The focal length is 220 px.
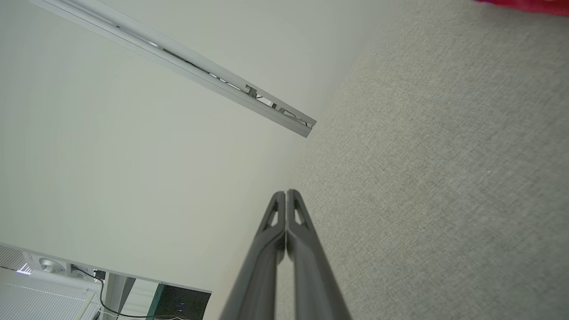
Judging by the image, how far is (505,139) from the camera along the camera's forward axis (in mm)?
127

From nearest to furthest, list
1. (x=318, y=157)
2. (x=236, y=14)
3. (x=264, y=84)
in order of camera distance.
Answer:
1. (x=318, y=157)
2. (x=236, y=14)
3. (x=264, y=84)

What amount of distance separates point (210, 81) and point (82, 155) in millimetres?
492

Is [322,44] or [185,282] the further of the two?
[185,282]

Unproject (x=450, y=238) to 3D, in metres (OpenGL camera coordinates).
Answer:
(0.103, -0.038, -0.134)

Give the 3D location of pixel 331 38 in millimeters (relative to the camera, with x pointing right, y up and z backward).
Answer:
(131, 380, -603)

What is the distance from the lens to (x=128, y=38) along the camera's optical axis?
21.82 inches

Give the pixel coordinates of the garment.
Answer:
(529,6)

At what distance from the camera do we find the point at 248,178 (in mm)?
794

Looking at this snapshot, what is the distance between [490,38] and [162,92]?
705 mm

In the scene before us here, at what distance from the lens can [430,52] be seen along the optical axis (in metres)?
0.209

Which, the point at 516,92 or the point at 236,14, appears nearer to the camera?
the point at 516,92

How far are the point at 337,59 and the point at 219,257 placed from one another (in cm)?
89.9

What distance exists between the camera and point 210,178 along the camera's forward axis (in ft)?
2.558

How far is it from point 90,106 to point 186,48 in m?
0.335

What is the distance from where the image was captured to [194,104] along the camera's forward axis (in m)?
0.655

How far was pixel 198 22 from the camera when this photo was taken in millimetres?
556

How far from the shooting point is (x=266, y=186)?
81.7 centimetres
